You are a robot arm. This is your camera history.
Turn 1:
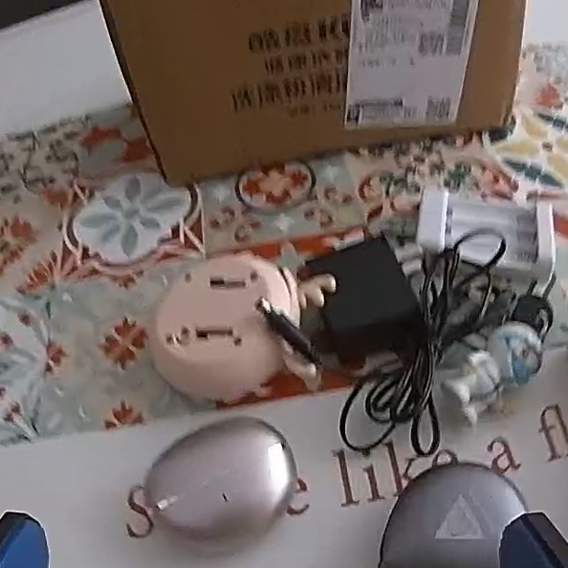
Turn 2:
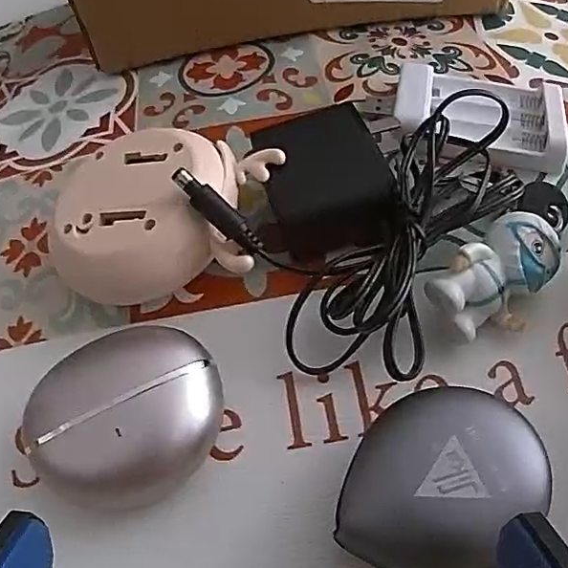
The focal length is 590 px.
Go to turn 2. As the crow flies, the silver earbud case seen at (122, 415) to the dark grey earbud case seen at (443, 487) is 8.8 cm.
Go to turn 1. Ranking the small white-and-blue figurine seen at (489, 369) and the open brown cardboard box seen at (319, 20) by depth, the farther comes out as the open brown cardboard box.
